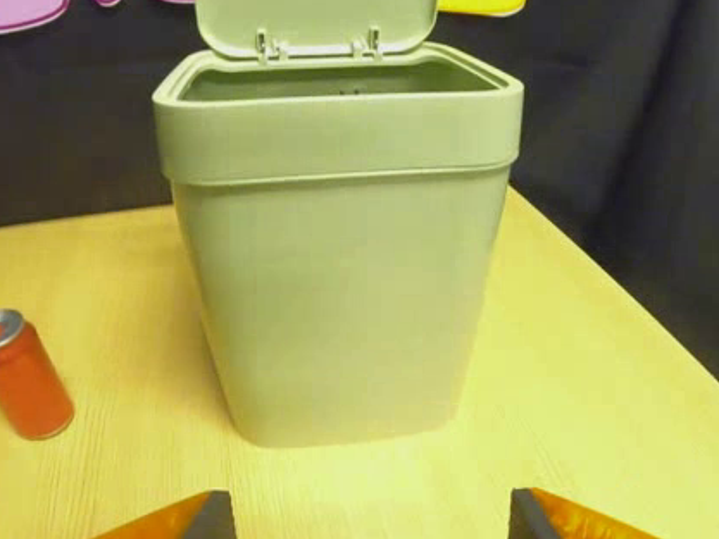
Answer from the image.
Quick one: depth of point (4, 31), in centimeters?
48.1 cm

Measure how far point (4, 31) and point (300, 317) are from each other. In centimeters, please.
52.6 cm

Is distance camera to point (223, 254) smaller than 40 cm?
Yes

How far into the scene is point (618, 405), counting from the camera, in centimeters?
42.7 cm

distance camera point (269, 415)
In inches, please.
14.7 in

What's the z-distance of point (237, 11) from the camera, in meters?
0.378 m

